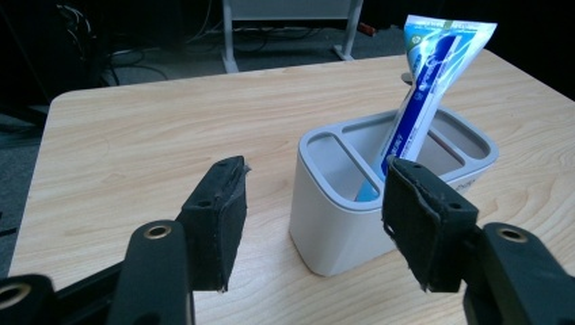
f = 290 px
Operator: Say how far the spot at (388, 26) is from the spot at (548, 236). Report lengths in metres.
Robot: 2.25
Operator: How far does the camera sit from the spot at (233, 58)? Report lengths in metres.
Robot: 1.63
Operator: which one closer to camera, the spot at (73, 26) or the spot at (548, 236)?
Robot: spot at (548, 236)
